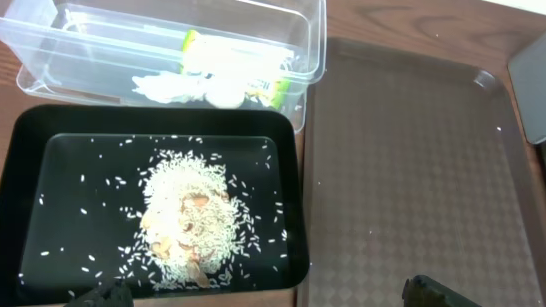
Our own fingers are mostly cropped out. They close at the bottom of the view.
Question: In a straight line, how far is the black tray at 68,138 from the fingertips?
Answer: About 34 cm from the black tray at 68,138.

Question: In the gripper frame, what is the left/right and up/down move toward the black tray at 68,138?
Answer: It's 21 cm to the left and 4 cm down in the gripper's frame.

